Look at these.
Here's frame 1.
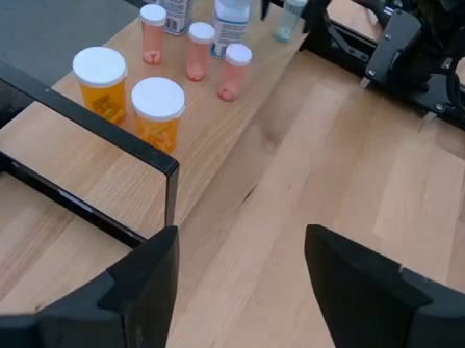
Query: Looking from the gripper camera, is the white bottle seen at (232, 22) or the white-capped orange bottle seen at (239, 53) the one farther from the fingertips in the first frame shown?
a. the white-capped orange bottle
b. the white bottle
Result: b. the white bottle
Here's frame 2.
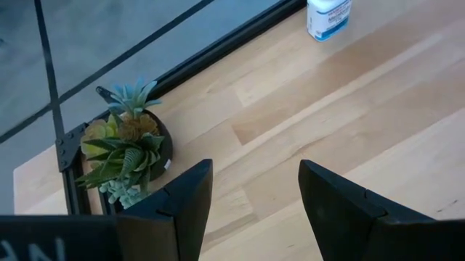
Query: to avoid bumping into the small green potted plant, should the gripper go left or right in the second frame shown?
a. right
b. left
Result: a. right
